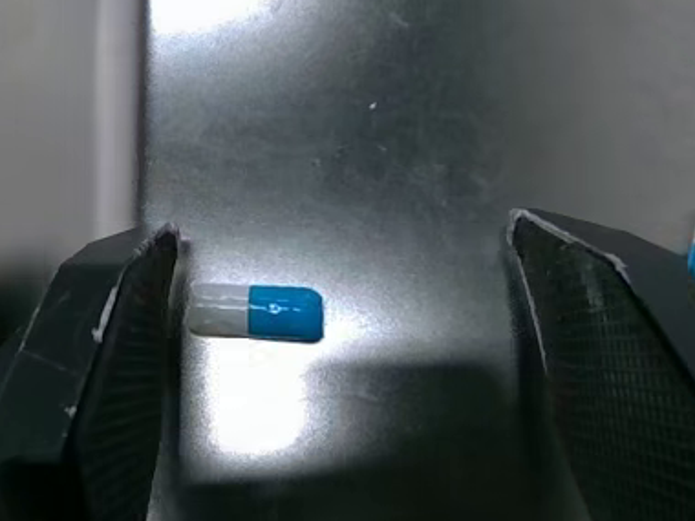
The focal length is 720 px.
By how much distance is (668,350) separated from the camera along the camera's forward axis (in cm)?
6.9

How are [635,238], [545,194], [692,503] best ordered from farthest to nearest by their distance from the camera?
[545,194], [635,238], [692,503]

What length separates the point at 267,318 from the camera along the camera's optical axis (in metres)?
0.101

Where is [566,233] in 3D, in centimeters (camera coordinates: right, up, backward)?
(2.8, 0.4, -9.5)

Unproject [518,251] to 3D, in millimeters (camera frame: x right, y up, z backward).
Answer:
(25, 2, -108)

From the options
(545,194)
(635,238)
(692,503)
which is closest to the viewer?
(692,503)

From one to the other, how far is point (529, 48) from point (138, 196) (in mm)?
68

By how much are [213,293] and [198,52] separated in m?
0.041

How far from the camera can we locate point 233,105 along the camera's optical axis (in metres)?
0.111

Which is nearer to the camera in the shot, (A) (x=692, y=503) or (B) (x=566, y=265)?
(A) (x=692, y=503)

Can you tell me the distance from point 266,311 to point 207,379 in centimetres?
1.2

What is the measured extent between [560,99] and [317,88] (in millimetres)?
39

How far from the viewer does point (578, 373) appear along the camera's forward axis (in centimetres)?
9.2

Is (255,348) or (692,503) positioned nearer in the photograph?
(692,503)

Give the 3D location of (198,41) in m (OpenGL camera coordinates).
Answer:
(-0.025, 0.036, -0.114)

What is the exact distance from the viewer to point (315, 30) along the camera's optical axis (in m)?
0.116

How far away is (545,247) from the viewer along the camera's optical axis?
0.328 ft

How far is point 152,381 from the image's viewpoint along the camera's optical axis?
95 millimetres

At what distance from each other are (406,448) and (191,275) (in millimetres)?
39

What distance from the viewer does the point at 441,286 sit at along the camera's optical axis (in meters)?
0.106

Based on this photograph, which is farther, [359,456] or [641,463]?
[359,456]

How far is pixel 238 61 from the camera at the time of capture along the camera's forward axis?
11.4 centimetres

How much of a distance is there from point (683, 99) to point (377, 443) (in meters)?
0.073
